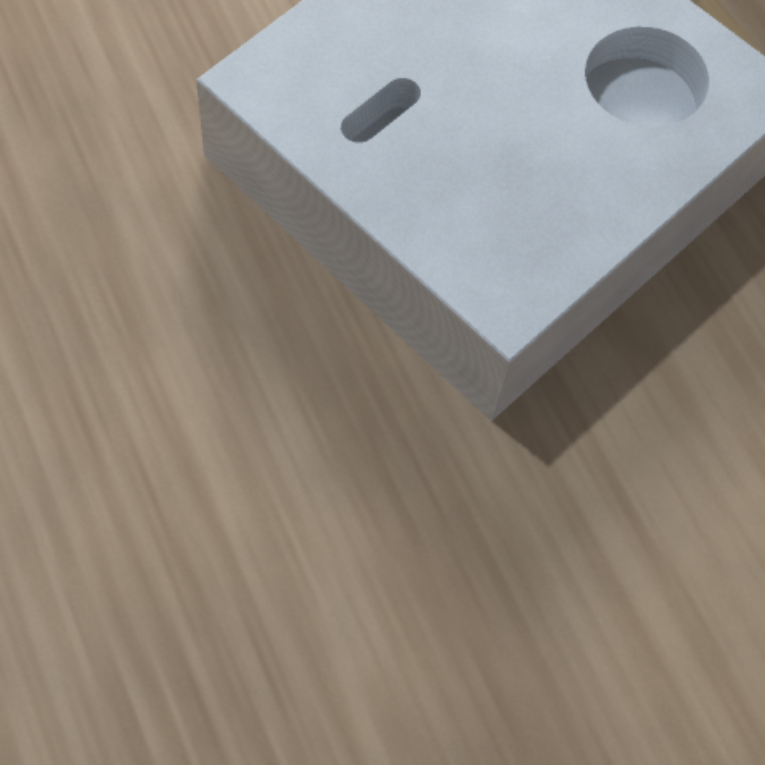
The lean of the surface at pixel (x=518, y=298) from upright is 90°.
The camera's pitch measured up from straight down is 25°.
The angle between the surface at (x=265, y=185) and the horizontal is 90°.
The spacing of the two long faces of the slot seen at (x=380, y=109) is 1 cm.
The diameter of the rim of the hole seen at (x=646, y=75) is 3 cm.
